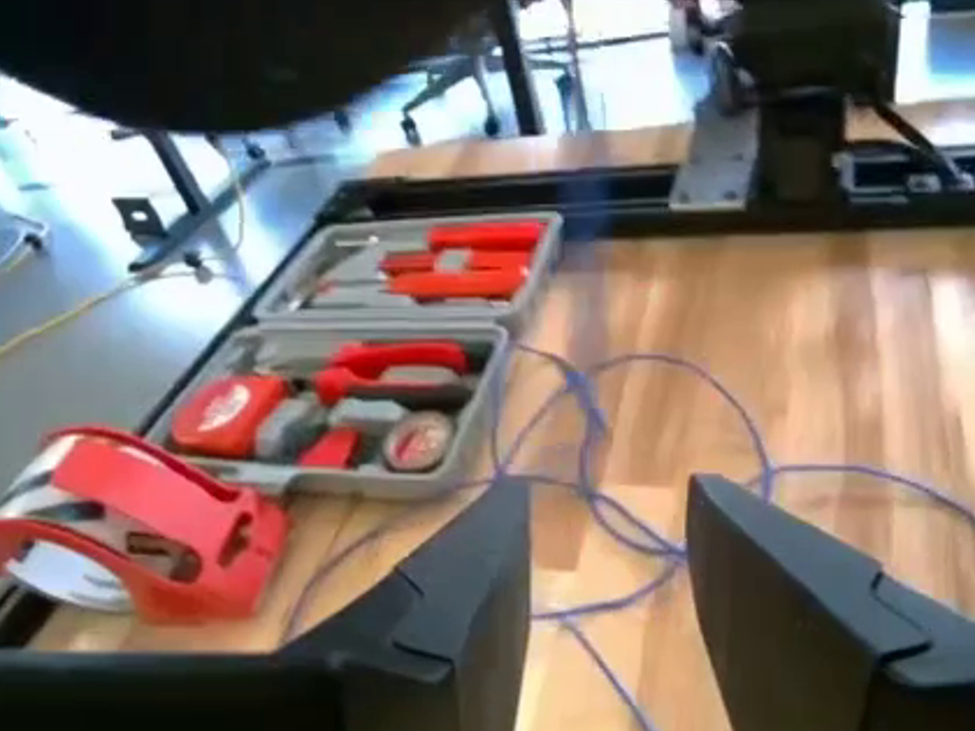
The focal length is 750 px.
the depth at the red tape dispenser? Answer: 34.3 centimetres
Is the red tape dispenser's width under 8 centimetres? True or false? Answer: false
